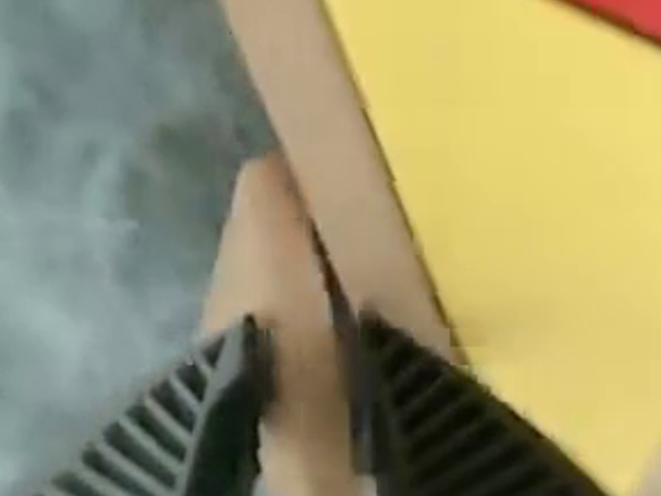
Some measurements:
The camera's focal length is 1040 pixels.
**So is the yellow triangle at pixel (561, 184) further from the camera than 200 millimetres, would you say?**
no

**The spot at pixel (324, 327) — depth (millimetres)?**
113 millimetres

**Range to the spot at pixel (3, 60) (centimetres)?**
11 centimetres

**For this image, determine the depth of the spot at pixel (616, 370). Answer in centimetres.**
11 centimetres

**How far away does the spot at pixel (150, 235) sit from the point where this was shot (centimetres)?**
12 centimetres

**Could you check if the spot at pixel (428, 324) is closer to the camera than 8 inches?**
yes

